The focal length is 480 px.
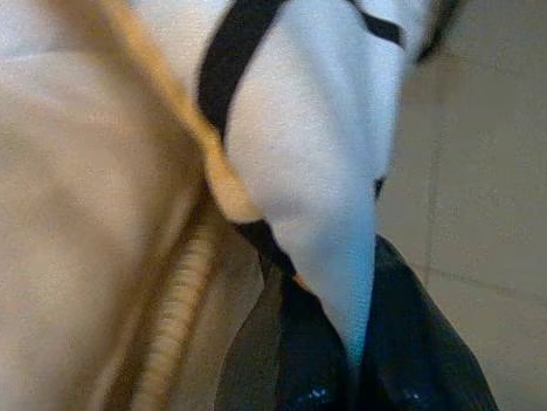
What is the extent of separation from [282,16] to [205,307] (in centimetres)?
5.7

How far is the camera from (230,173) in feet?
0.205

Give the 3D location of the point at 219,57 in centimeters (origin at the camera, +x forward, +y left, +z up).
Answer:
(6.2, 0.7, 1.9)

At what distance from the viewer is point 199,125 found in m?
0.066

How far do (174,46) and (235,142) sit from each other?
1.7cm

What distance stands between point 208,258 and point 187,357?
19mm

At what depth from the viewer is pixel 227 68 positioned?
6.1cm

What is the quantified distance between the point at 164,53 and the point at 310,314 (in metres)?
0.042

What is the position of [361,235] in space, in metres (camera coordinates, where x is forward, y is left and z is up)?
(0.062, -0.011, -0.004)

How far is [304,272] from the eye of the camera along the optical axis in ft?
0.206

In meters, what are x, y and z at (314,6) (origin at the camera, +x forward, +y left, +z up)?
(0.065, -0.006, 0.027)

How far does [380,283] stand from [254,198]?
22mm

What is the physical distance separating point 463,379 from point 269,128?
4.0cm

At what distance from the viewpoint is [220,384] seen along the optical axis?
0.214 ft

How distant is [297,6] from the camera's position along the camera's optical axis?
0.063 meters

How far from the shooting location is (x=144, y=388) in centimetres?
8.5

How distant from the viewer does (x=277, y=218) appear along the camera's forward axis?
0.060 metres

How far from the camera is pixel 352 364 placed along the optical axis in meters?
0.063
